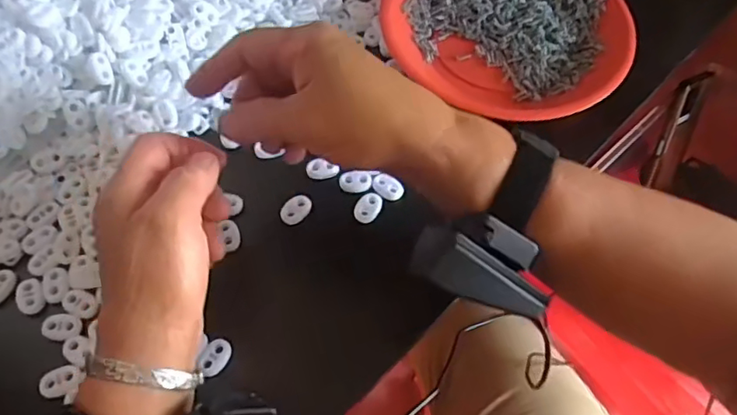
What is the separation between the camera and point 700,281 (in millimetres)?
269

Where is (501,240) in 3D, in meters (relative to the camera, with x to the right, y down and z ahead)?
(0.065, 0.016, 0.275)

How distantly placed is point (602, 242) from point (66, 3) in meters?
0.376

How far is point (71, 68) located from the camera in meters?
0.391

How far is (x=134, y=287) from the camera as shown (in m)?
0.252

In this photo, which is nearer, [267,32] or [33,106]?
[267,32]

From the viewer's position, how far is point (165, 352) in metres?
0.256

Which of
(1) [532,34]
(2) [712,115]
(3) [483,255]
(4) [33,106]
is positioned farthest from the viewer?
(2) [712,115]

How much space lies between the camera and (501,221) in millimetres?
278

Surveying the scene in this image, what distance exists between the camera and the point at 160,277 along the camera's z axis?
0.254 meters

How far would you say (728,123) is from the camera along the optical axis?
32.00 inches

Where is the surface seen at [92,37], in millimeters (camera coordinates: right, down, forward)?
(-191, -117, 390)

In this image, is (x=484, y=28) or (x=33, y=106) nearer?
(x=33, y=106)

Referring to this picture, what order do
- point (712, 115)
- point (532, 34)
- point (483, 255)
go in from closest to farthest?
1. point (483, 255)
2. point (532, 34)
3. point (712, 115)

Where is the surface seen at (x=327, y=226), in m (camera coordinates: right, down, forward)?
(-0.031, 0.014, 0.422)

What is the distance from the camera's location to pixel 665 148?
2.102ft

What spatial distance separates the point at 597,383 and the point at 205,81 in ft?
1.964

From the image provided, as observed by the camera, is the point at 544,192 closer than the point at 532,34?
Yes

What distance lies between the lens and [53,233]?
14.35 inches

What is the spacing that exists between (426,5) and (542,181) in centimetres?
24.4

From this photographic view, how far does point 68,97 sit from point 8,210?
0.280 ft

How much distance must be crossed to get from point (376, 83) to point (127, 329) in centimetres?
16.3

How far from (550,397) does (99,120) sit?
45.8cm
